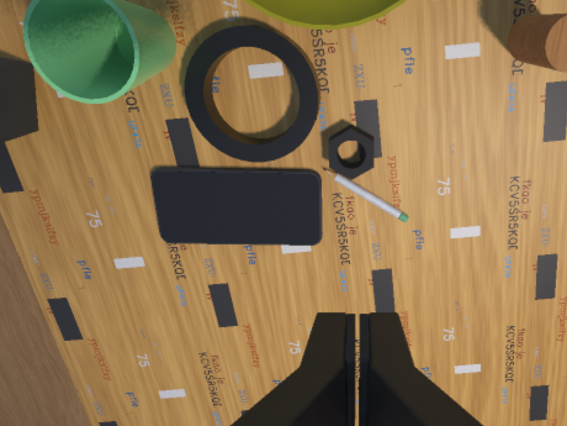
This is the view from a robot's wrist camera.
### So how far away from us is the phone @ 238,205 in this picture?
0.447 m

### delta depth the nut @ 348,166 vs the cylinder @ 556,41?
0.129 m

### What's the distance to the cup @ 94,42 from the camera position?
0.391 m

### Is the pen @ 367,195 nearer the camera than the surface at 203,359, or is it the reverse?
the pen @ 367,195

